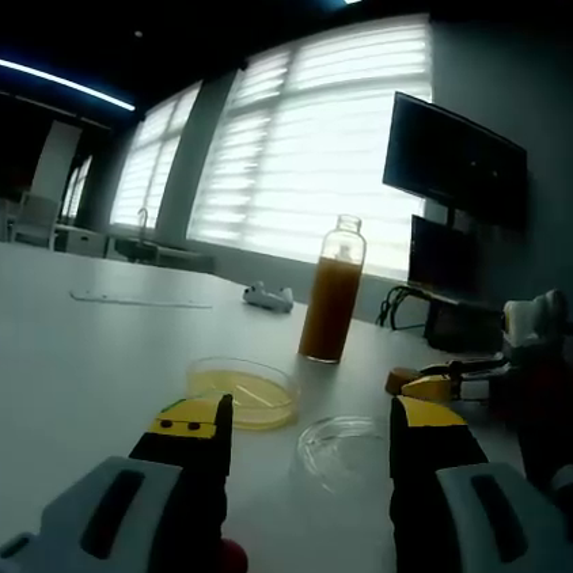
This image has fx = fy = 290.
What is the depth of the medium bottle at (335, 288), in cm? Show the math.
Actual span: about 6.3 cm
Edges: (314, 283), (357, 293)
Apparent span = sqrt((357 - 314)^2 + (293 - 283)^2) = 44 px
Distance from the camera = focal length * actual span / apparent span = 290 * 6.3 / 44 = 41.5 cm
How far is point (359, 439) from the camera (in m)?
0.208
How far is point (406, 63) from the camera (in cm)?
133.4
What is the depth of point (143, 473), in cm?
5.2
